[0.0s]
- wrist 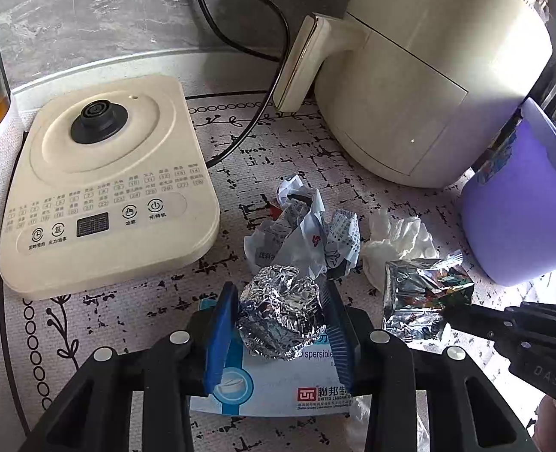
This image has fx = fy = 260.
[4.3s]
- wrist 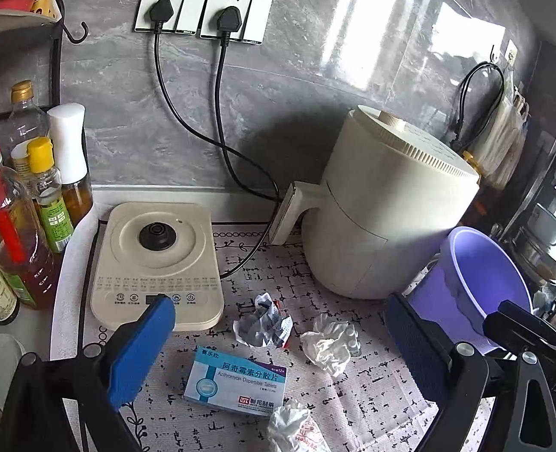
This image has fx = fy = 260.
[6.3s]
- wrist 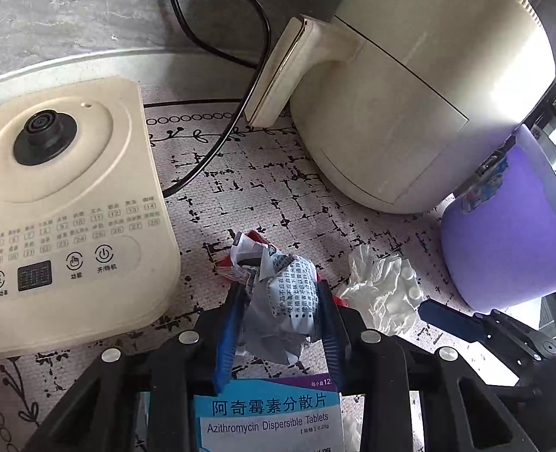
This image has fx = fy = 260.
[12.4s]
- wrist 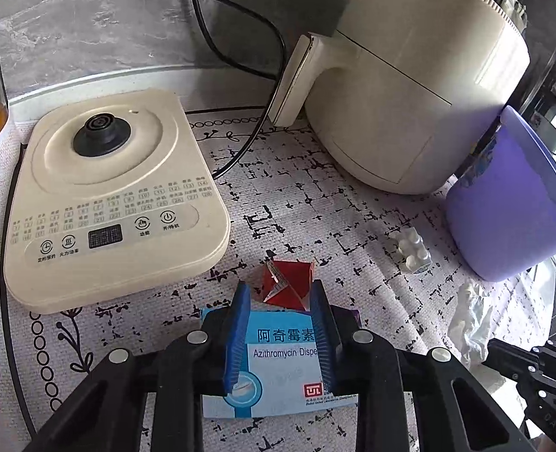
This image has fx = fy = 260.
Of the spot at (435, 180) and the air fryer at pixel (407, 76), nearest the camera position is the air fryer at pixel (407, 76).
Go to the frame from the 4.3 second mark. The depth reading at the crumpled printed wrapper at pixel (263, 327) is 279mm.
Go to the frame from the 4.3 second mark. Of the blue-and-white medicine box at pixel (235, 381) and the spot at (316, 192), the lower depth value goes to the blue-and-white medicine box at pixel (235, 381).
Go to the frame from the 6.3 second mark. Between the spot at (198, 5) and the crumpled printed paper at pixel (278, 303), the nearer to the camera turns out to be the crumpled printed paper at pixel (278, 303).
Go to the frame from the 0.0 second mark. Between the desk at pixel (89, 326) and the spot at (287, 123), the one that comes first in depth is the desk at pixel (89, 326).
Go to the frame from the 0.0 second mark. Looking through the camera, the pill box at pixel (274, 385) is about 121mm away.
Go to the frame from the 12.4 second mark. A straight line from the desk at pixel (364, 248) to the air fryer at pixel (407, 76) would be 164mm long.
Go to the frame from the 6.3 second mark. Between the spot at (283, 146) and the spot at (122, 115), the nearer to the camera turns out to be the spot at (122, 115).
